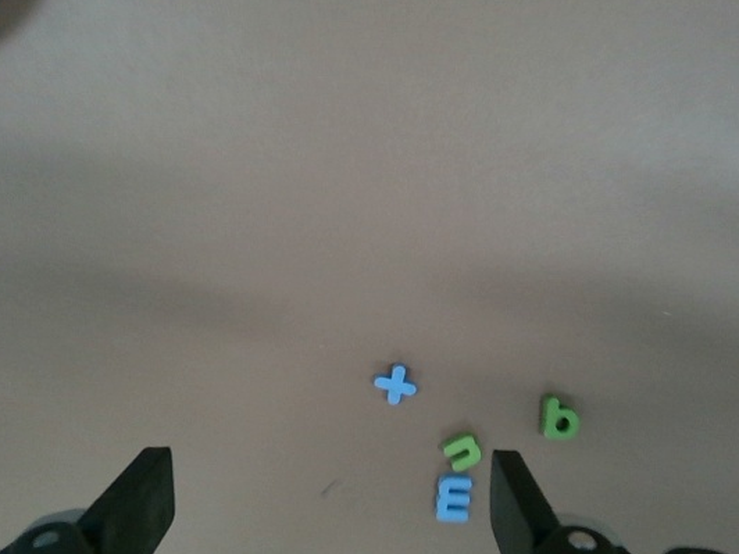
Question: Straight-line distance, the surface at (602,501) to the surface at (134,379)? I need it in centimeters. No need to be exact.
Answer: Looks like 36 cm.

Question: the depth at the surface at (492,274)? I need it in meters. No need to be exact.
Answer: 0.37 m.

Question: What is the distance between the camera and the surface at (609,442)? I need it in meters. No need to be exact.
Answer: Looks like 0.40 m.

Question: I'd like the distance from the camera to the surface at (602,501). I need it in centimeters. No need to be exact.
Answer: The depth is 41 cm.

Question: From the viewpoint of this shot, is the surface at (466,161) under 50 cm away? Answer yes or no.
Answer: Yes.

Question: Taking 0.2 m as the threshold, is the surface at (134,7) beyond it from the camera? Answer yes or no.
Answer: Yes.

